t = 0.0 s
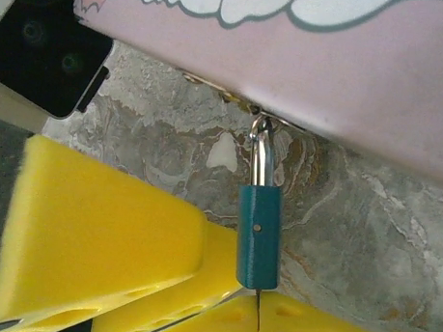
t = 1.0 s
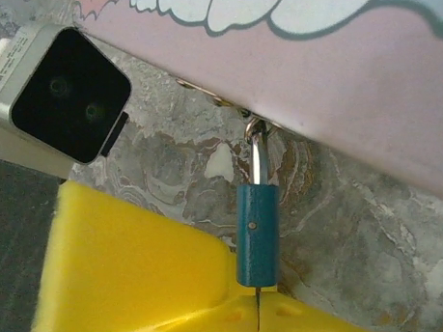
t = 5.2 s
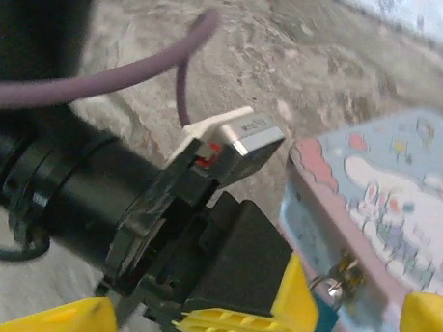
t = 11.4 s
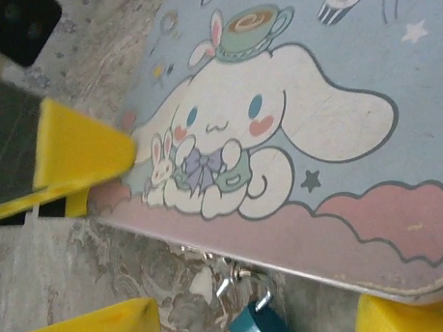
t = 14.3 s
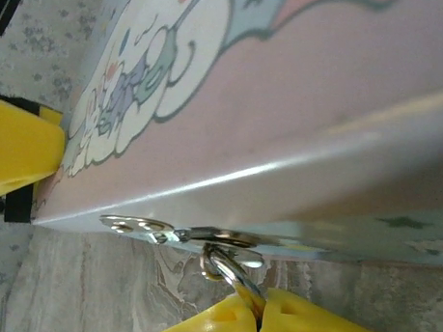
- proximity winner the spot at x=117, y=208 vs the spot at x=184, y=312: the spot at x=117, y=208
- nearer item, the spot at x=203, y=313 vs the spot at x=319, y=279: the spot at x=203, y=313
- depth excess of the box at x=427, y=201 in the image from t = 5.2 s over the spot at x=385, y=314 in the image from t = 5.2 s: 3.2 cm
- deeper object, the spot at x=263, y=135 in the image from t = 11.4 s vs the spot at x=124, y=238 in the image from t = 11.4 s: the spot at x=124, y=238 in the image from t = 11.4 s
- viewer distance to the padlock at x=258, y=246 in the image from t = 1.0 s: 8.9 cm
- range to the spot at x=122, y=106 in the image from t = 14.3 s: 7.7 cm
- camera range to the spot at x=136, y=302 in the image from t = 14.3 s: 22.1 cm
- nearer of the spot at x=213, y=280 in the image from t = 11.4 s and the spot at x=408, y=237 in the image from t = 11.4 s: the spot at x=408, y=237 in the image from t = 11.4 s
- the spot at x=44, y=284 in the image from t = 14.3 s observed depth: 44.4 cm
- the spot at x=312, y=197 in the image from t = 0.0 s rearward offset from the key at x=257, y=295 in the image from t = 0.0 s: 4.3 cm
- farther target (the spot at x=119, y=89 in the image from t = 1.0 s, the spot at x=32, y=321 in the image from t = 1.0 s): the spot at x=119, y=89 in the image from t = 1.0 s
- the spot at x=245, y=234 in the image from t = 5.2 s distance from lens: 17.6 cm
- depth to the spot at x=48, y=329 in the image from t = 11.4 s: 7.7 cm
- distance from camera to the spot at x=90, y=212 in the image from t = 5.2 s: 16.2 cm
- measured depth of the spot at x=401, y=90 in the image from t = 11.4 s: 7.9 cm
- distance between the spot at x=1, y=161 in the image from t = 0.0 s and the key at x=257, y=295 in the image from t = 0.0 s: 6.1 cm
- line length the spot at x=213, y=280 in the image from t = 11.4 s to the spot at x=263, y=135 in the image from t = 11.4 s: 12.8 cm
